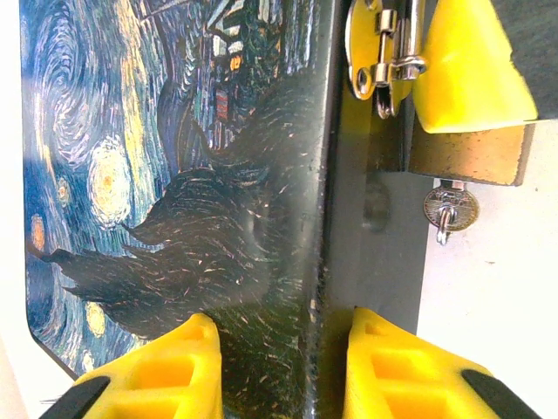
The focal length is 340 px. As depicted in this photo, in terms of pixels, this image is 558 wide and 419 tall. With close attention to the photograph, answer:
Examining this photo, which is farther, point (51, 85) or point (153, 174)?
point (51, 85)

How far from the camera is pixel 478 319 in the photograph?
0.127 metres

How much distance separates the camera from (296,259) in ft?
0.211

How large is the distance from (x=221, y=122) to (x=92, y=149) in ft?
0.221

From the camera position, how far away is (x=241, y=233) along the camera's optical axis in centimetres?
7.3

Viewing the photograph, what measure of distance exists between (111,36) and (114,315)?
8.9cm

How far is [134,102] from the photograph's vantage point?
0.098 m

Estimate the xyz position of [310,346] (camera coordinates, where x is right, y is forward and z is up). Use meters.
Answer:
(0.006, 0.065, -0.027)

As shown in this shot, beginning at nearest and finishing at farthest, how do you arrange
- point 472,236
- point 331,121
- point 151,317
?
1. point 331,121
2. point 151,317
3. point 472,236

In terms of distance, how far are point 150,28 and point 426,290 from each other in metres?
0.132

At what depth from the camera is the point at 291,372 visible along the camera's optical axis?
2.72 inches

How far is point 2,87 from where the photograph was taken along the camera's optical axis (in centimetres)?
46.2

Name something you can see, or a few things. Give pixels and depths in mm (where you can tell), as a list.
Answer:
- hasp (370,44): 59 mm
- padlock (471,156)
- key (451,209): 121 mm

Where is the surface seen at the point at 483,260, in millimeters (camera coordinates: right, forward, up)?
(75, 125, -20)

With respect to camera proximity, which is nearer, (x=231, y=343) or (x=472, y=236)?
(x=231, y=343)

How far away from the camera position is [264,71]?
0.065 m

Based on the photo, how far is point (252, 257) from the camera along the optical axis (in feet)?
0.236

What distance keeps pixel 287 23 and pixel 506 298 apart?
0.394 ft
